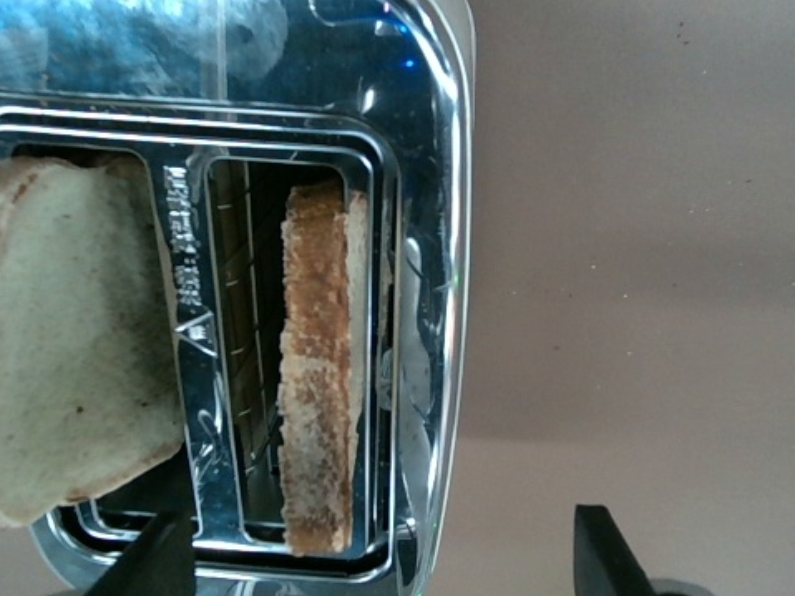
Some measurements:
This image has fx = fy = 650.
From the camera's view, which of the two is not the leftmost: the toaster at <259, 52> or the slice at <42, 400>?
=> the toaster
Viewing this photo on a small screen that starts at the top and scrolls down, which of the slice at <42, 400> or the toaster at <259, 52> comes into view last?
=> the slice
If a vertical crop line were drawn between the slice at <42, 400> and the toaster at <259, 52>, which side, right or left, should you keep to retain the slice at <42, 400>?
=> left
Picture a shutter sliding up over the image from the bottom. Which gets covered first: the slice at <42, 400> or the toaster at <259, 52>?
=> the slice
